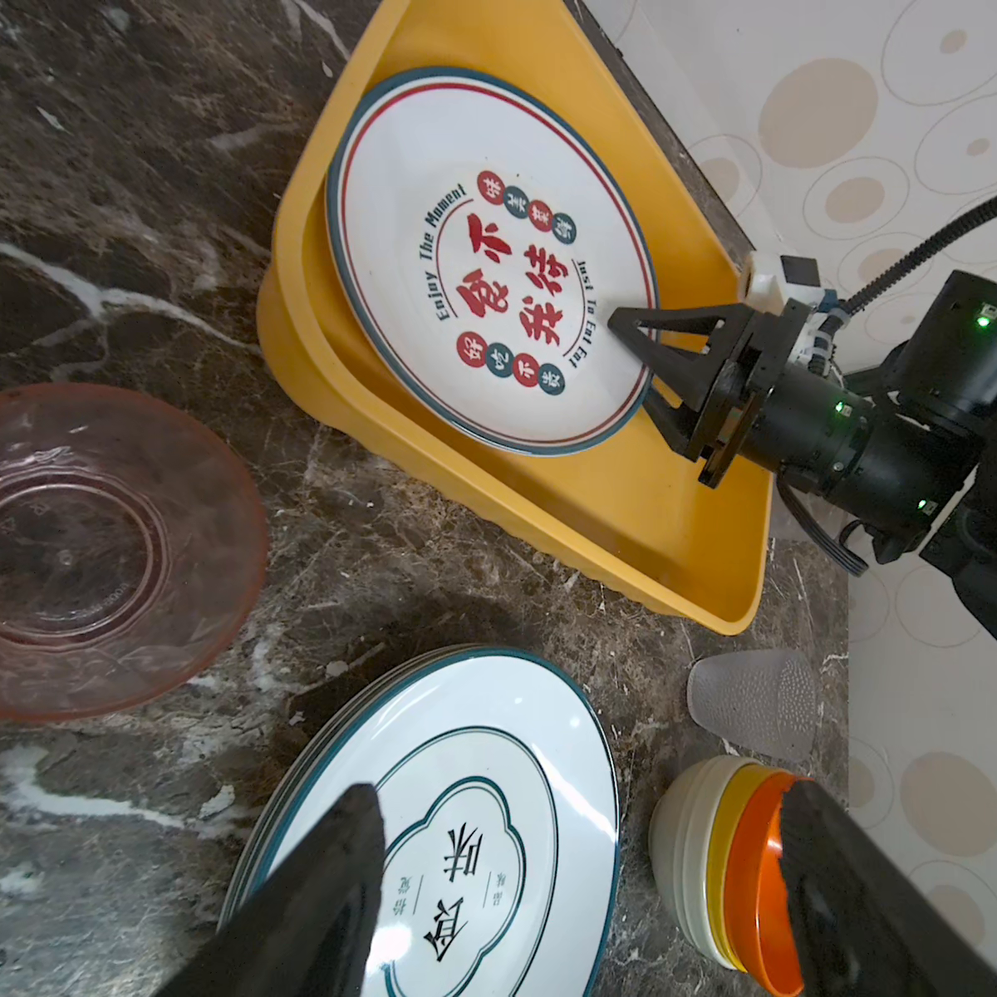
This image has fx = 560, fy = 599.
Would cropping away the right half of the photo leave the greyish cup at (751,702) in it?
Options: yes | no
no

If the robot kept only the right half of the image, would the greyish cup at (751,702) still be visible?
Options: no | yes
yes

